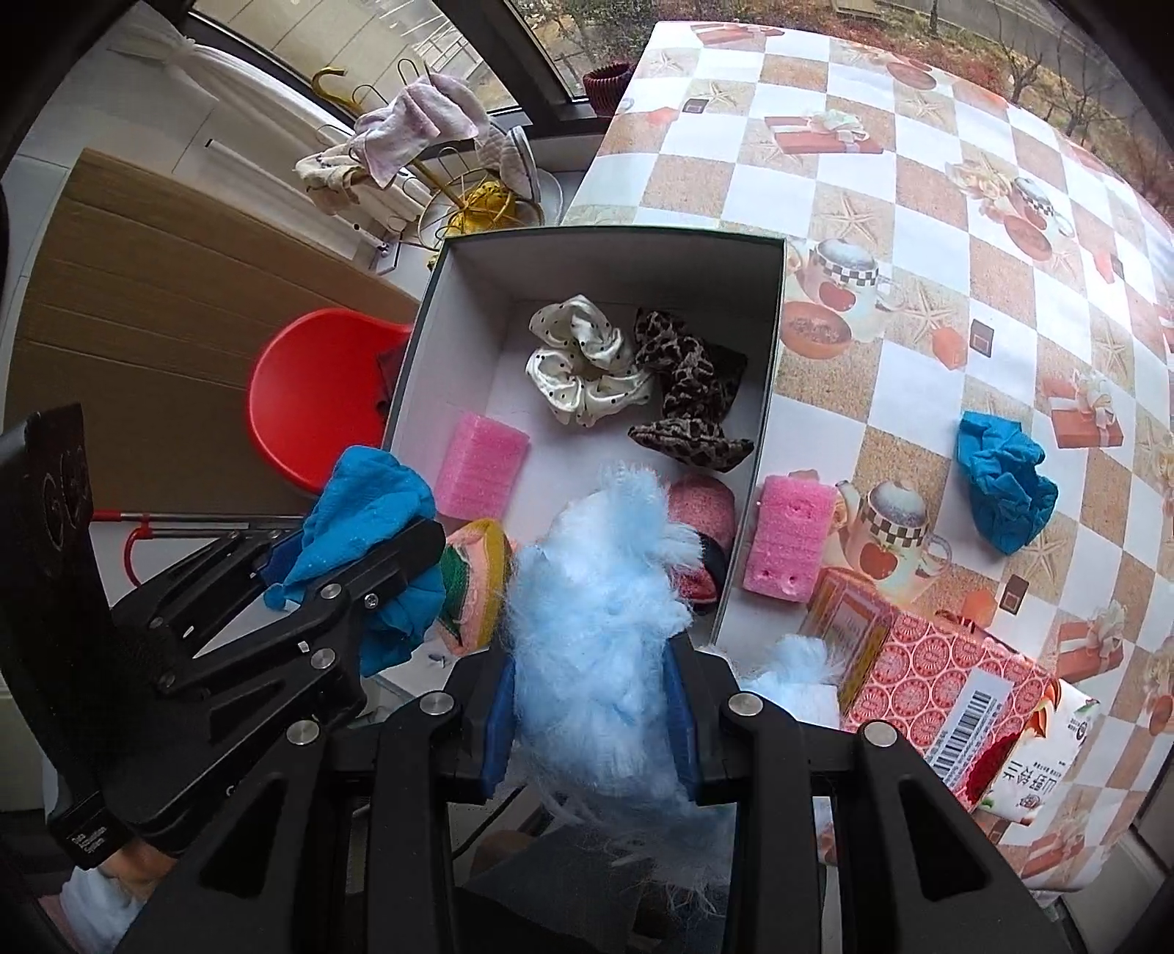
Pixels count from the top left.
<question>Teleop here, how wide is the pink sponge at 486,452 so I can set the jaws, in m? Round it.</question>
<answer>Something like 0.05 m.</answer>
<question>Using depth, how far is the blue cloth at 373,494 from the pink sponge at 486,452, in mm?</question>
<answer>roughly 151 mm</answer>
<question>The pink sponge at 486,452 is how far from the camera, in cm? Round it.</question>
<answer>It's roughly 29 cm from the lens.</answer>
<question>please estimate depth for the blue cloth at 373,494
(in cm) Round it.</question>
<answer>Around 14 cm.</answer>
